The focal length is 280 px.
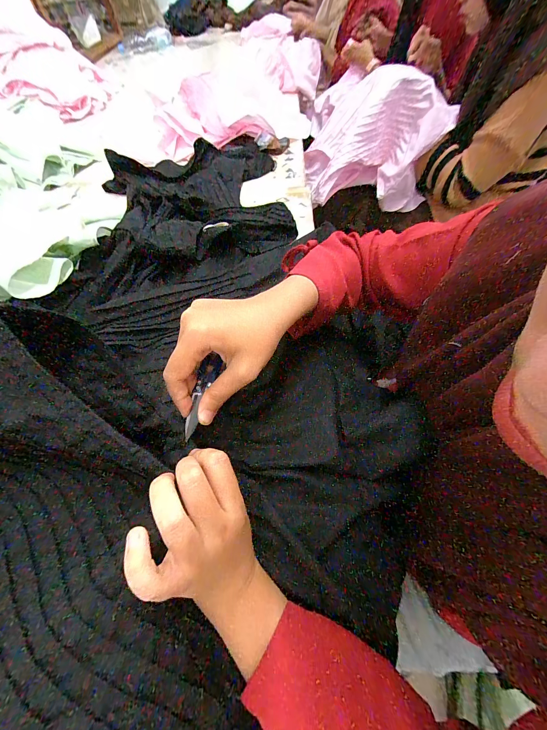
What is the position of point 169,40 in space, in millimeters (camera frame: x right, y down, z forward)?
(-592, -1849, 1589)

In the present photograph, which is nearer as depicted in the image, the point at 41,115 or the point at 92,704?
the point at 92,704

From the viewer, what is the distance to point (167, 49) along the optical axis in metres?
1.611

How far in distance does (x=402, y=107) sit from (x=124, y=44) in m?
1.956

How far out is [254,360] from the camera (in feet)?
0.705

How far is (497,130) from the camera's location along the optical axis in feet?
2.001

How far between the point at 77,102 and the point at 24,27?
20.7 centimetres

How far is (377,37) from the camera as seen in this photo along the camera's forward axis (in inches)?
40.55

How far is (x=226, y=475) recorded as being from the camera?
0.617 ft

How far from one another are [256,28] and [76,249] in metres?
1.887

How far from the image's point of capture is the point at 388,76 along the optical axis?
0.698 meters

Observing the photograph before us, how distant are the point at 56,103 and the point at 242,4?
1.649 meters

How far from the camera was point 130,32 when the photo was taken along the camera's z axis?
61.73 inches

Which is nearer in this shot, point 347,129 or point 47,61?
point 347,129

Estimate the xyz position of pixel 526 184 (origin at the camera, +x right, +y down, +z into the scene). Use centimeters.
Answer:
(63.8, -45.5, 70.1)

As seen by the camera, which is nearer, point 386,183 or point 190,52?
point 386,183

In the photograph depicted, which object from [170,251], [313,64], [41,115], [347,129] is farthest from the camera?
[313,64]

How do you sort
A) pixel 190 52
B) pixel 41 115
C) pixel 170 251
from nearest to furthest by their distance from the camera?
pixel 170 251 → pixel 41 115 → pixel 190 52

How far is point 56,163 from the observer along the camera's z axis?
74.4 cm

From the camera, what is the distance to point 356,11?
1036mm

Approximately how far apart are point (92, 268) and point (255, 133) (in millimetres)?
618

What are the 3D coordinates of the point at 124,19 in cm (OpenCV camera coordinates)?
(-82.2, -190.4, 153.4)

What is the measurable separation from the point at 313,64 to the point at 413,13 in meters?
0.347
